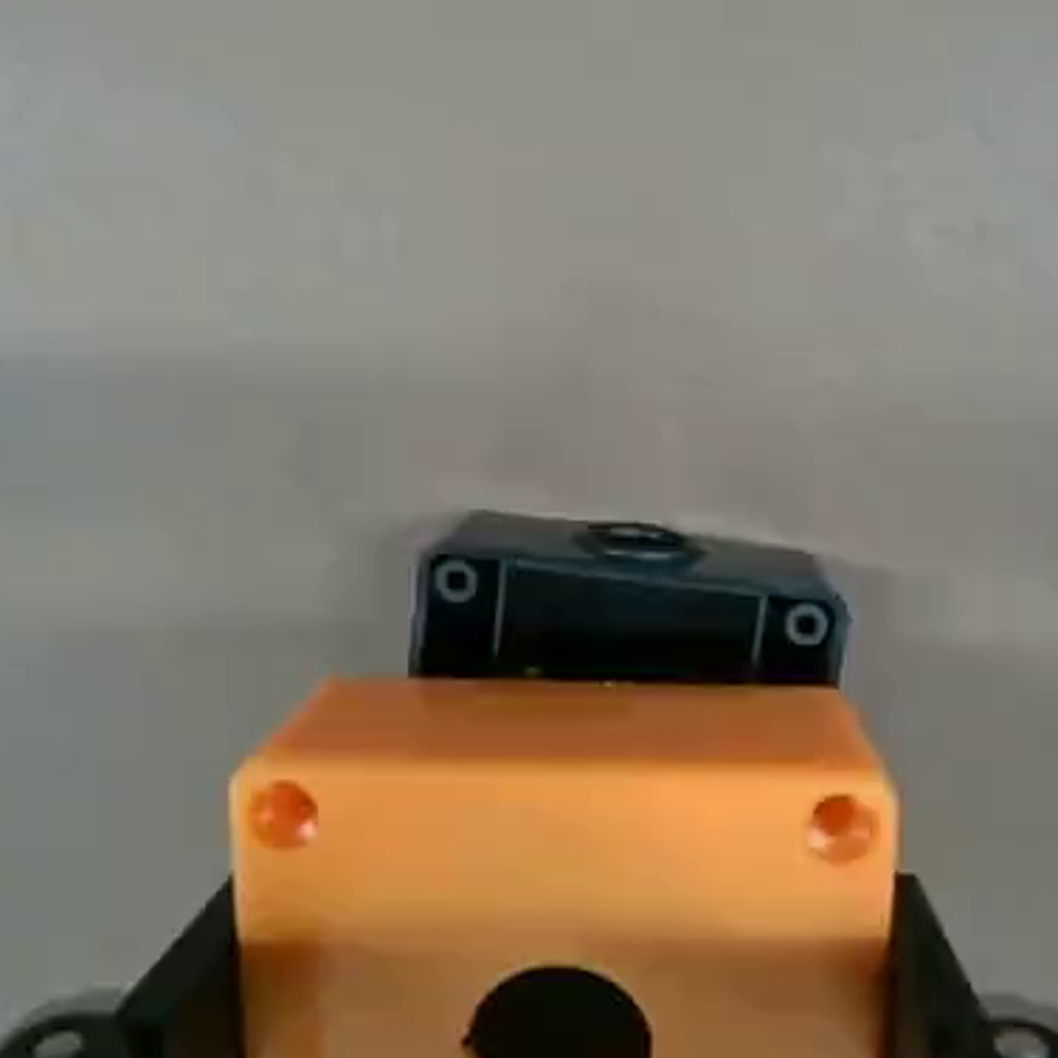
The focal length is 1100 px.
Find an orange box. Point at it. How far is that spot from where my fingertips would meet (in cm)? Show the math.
Where the fingertips would meet: pixel (580, 901), depth: about 15.6 cm
Orange box: pixel (443, 839), depth: about 12.3 cm
Forward = object depth - fingertip depth = 12.3 - 15.6 = -3.3 cm
Right of the fingertips: about -1.4 cm
Down from the fingertips: about -1.8 cm
Distance = sqrt(forward^2 + right^2 + down^2) = sqrt((-3.3)^2 + (-1.4)^2 + (-1.8)^2) = 4.0 cm
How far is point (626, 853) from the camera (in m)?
0.123
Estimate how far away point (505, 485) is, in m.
0.206
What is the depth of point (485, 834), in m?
0.123
